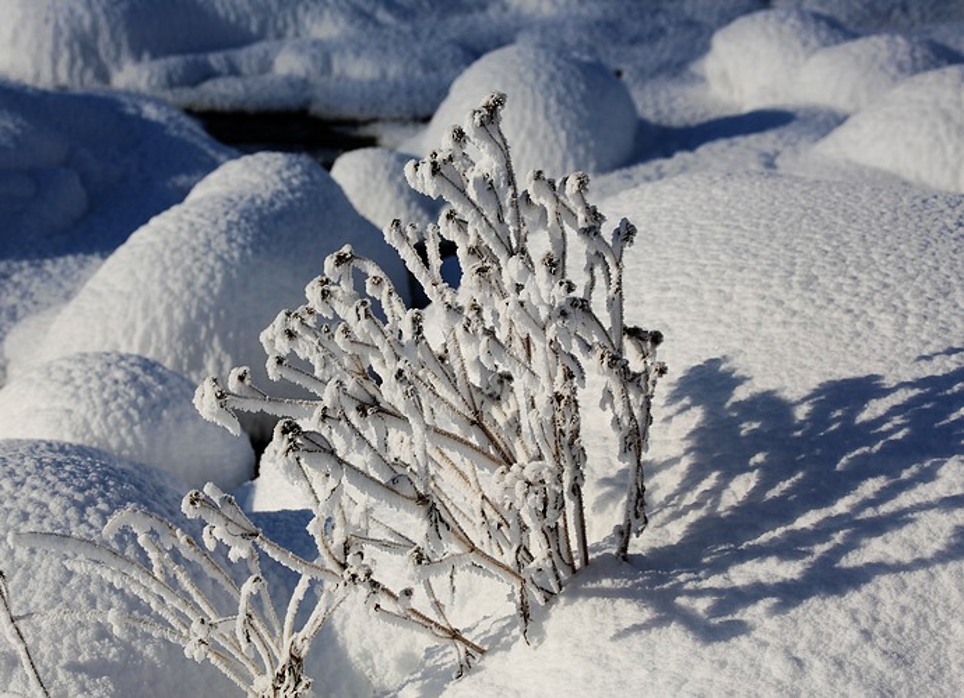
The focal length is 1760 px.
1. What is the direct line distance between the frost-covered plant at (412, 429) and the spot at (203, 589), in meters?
~0.43 m
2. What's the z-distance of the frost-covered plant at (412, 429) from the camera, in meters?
~1.64 m
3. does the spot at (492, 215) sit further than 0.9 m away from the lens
Yes
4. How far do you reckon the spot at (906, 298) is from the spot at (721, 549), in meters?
~0.40 m
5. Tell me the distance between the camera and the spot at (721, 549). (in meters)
~1.76 m
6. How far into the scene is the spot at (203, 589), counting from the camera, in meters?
~1.94 m
